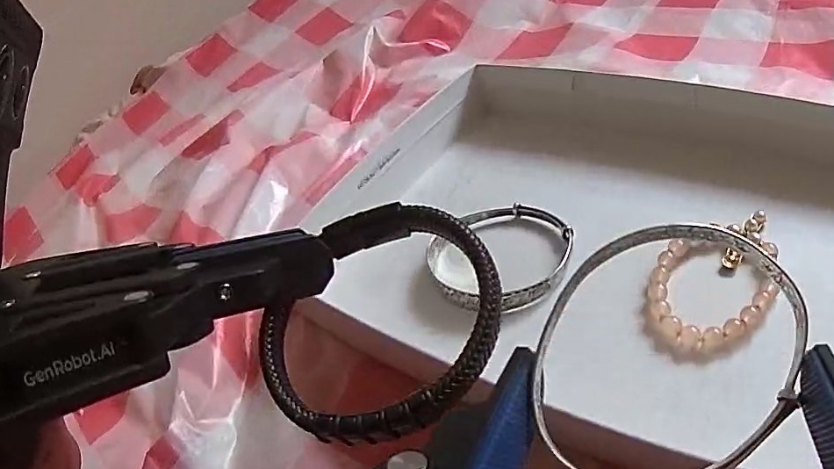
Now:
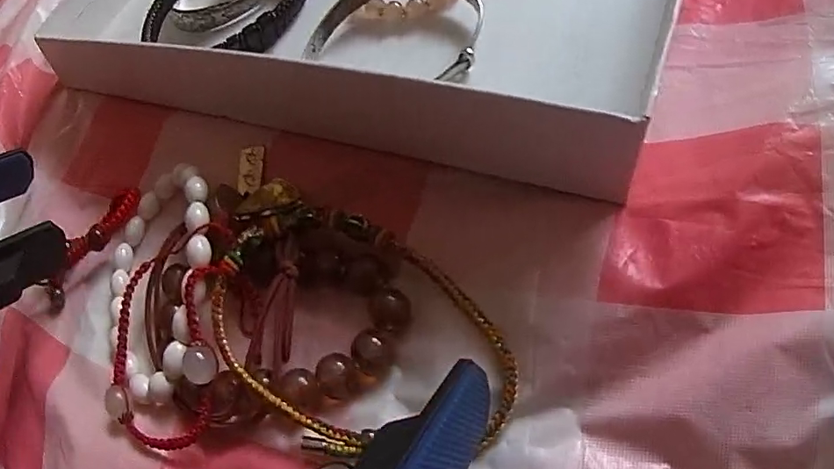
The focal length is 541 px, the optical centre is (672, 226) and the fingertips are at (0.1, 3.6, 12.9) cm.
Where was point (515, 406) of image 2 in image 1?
out of view
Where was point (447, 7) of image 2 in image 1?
[745, 338]
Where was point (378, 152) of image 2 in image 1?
out of view
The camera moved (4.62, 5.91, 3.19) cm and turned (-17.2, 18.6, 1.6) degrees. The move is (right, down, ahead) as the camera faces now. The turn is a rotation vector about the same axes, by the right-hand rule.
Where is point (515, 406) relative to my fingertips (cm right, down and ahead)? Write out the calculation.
In image 1: out of view, so can't triangulate
Estimated depth ≈ 11.8 cm
Right of the camera ≈ -3.7 cm
Down from the camera ≈ 4.2 cm
From the fingertips = (right, down, depth) − fingertips = (-3.7, 4.2, 11.8) − (0.1, 3.6, 12.9) = (-3.8, 0.6, -1.1) cm
Would the fingertips close on that exact spot? maybe
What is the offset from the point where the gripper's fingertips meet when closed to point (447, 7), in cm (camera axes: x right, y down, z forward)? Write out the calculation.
In image 1: (745, 338)
Lens distortion: too large to triangulate
Estimated depth ≈ 17.3 cm
Right of the camera ≈ -8.2 cm
Down from the camera ≈ -8.0 cm
From the fingertips = (right, down, depth) − fingertips = (-8.2, -8.0, 17.3) − (0.1, 3.6, 12.9) = (-8.3, -11.6, 4.4) cm
Would the fingertips close on that exact spot? no
